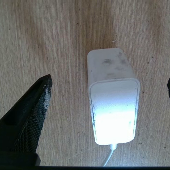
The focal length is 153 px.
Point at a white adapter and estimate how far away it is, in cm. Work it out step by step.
Pixel: (112, 94)
Edge pixels: (89, 100), (139, 97)
Apparent size = √((139 − 89)² + (100 − 97)²) = 50 px
True size ≈ 2.8 cm
Distance from the camera = focal length × true size / apparent size = 153 × 2.8 / 50 = 8.6 cm
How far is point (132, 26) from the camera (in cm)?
12.5
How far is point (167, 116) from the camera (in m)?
0.151
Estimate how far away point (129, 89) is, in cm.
8.5
